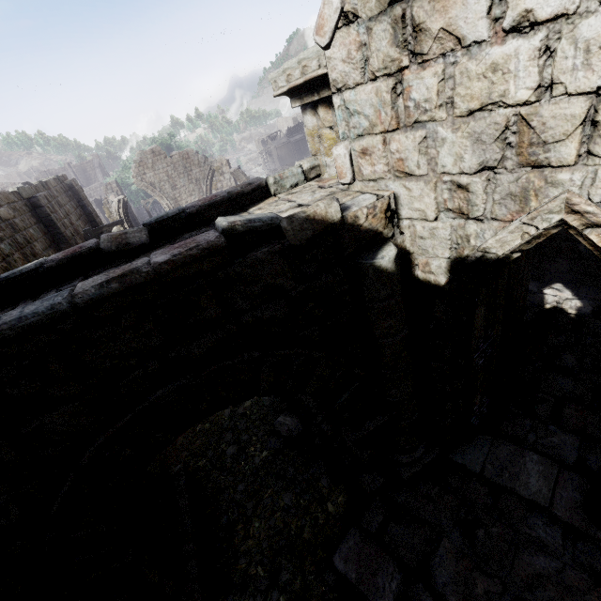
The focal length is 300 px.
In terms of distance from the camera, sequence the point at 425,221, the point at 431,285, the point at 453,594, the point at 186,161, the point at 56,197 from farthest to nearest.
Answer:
the point at 186,161 → the point at 56,197 → the point at 453,594 → the point at 431,285 → the point at 425,221

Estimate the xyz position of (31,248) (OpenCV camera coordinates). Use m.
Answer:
(-8.70, -1.69, 9.72)

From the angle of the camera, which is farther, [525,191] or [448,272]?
[448,272]

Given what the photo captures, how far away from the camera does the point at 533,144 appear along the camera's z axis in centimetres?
212

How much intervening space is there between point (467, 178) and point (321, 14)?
1850 mm

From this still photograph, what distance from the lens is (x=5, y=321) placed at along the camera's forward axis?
2.00 metres

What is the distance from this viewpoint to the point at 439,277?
323 cm

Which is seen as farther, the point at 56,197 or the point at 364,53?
the point at 56,197

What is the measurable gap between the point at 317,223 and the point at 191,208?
198 cm

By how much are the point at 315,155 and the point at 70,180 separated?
16892mm

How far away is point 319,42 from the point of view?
2672 millimetres

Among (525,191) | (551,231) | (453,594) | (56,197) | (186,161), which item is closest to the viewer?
(525,191)

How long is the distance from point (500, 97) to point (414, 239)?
134cm

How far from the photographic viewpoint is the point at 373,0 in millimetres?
2223

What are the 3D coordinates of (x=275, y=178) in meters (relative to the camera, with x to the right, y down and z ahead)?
(-0.34, -1.67, 4.12)

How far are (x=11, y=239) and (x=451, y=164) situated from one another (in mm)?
11678

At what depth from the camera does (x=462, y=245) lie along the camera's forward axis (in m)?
2.87

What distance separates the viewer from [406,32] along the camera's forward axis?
2.25 meters

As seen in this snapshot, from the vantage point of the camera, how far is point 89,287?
2.11m

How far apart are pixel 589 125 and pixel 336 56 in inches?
78.8

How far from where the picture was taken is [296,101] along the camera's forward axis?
390 centimetres

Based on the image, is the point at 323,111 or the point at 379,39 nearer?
the point at 379,39

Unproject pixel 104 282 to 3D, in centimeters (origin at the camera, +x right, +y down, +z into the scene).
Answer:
(-139, -13, 214)
